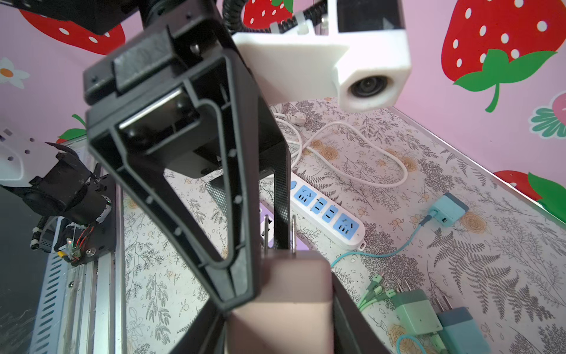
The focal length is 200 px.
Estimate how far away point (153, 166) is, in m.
0.083
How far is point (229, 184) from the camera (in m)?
0.071
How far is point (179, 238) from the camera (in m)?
0.074
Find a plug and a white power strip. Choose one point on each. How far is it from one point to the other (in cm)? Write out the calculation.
Plug: at (449, 209), depth ≈ 34.9 cm
White power strip: at (333, 219), depth ≈ 35.4 cm
Offset in the image plane ≈ 20.4 cm
Depth offset = 35.4 − 34.9 = 0.5 cm
Straight-line distance = √(offset in the image plane² + depth offset²) = √(20.4² + 0.5²) = 20.4 cm
